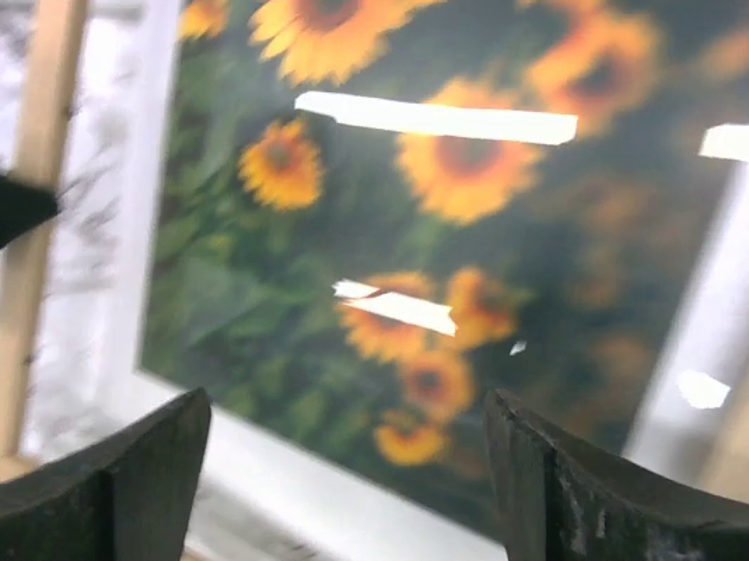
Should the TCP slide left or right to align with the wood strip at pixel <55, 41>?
Left.
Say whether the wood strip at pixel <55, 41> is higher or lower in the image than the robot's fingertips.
Higher.
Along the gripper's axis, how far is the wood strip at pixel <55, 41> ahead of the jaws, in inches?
7.0 in.
